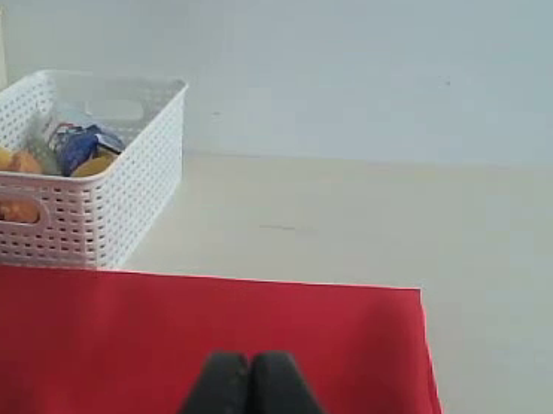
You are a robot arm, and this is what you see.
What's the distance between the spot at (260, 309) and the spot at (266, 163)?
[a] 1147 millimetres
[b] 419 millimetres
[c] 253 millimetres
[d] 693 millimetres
[c]

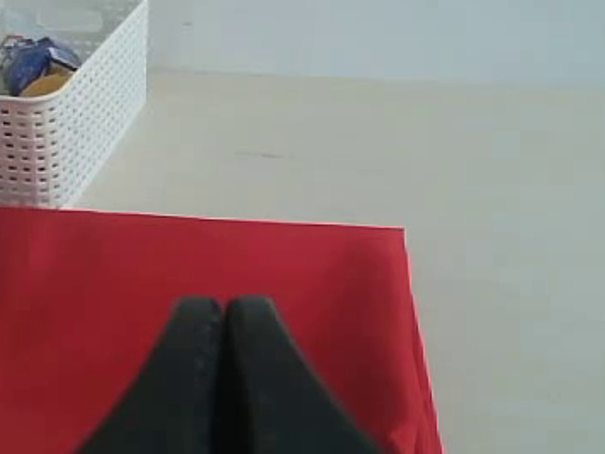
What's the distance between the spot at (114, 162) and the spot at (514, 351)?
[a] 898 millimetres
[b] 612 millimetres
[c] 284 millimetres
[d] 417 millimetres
[c]

